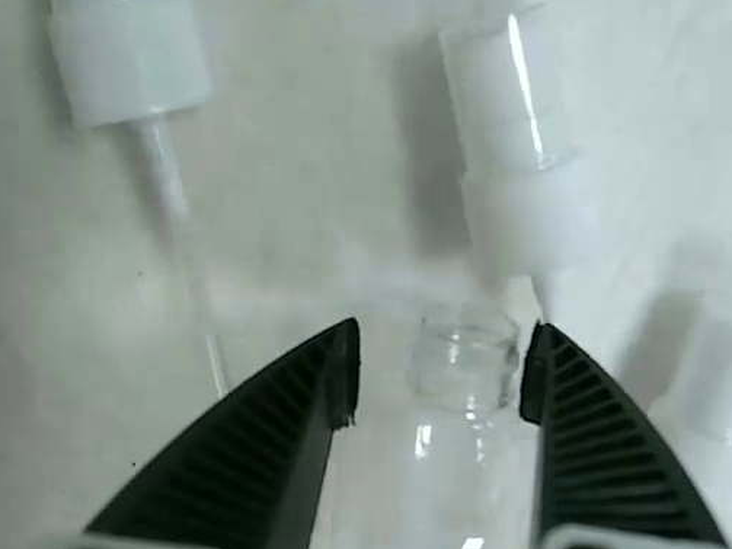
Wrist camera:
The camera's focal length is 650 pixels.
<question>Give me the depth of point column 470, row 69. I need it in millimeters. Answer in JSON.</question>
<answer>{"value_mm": 116}</answer>
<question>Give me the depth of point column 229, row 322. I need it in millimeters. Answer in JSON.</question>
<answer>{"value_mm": 144}</answer>
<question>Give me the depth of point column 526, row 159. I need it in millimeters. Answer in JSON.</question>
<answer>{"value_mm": 114}</answer>
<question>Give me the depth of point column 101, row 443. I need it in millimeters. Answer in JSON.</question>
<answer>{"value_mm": 155}</answer>
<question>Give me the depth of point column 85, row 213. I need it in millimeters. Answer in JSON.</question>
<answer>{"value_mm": 138}</answer>
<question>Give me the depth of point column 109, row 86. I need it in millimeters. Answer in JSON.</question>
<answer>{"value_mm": 115}</answer>
